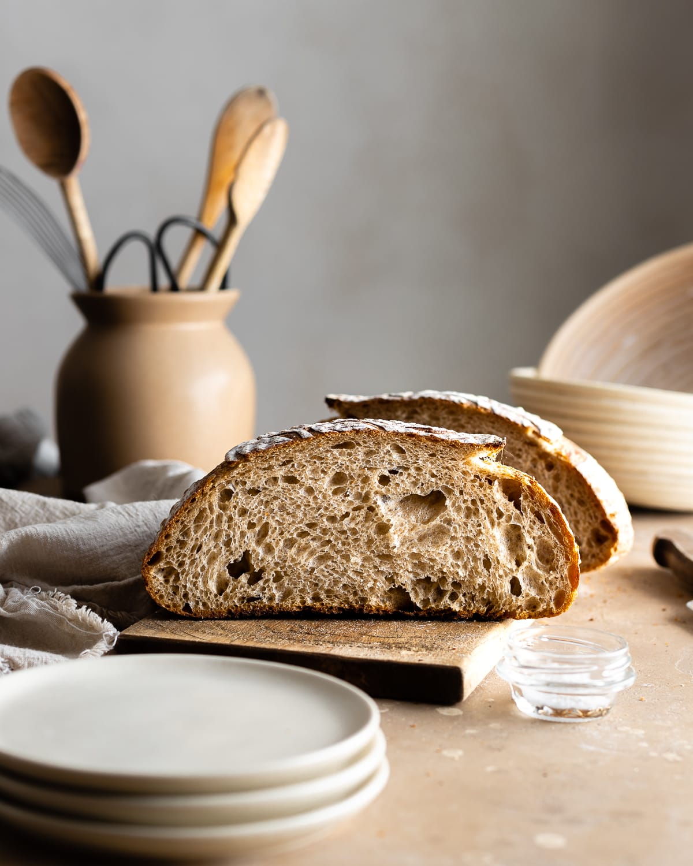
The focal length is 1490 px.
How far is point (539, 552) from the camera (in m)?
0.74
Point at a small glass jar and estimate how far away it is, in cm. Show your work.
Pixel: (565, 670)
Edges: (497, 667), (634, 675)
Size in pixels = √((634 − 497)² + (675 − 667)²) = 137 px
True size ≈ 6.1 cm
Distance from the camera = focal length × true size ÷ size in pixels = 1490 × 6.1 ÷ 137 = 66.3 cm
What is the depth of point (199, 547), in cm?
74.4
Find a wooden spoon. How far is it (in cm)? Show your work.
Pixel: (56, 145)
Edges: (32, 68), (93, 283)
Size in pixels = √((93 − 32)² + (283 − 68)²) = 223 px
True size ≈ 14.8 cm
Distance from the camera = focal length × true size ÷ size in pixels = 1490 × 14.8 ÷ 223 = 98.9 cm
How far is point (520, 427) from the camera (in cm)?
82.7
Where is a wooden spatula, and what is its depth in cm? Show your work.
Pixel: (227, 163)
Edges: (178, 284), (256, 86)
Size in pixels = √((256 − 178)² + (284 − 86)²) = 213 px
True size ≈ 14.8 cm
Distance from the camera = focal length × true size ÷ size in pixels = 1490 × 14.8 ÷ 213 = 103.5 cm
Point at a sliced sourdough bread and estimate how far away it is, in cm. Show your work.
Pixel: (364, 531)
Edges: (159, 534), (568, 527)
Size in pixels = √((568 − 159)² + (534 − 527)²) = 409 px
True size ≈ 20.3 cm
Distance from the camera = focal length × true size ÷ size in pixels = 1490 × 20.3 ÷ 409 = 74.0 cm
